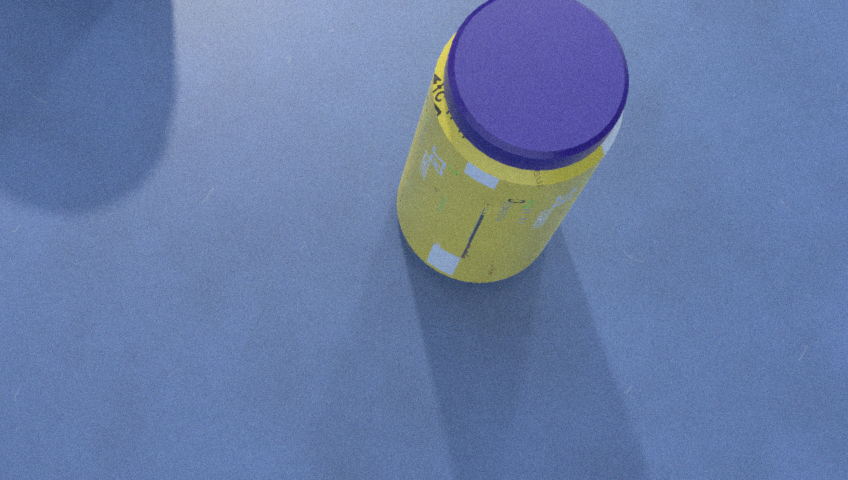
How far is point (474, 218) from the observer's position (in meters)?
0.557

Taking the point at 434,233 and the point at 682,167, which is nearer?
the point at 434,233

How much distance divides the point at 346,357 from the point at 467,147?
13.9cm

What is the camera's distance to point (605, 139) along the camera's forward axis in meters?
0.514

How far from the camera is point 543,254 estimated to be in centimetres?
64.2

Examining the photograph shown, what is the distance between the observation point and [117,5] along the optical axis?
65.3 centimetres

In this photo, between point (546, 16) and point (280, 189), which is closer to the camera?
point (546, 16)

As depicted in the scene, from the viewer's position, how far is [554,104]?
50.3 centimetres

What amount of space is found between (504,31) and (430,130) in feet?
0.155

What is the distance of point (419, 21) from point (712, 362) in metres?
0.195

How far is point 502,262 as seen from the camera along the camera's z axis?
0.602m

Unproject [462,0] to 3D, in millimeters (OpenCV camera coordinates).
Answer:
(17, -107, 674)

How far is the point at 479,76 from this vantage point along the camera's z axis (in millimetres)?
503

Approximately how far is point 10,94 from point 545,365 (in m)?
0.251

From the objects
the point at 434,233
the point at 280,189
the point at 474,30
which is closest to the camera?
the point at 474,30

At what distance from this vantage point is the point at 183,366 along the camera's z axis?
1.997ft

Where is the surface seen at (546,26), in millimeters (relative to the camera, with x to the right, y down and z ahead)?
(41, -72, 512)

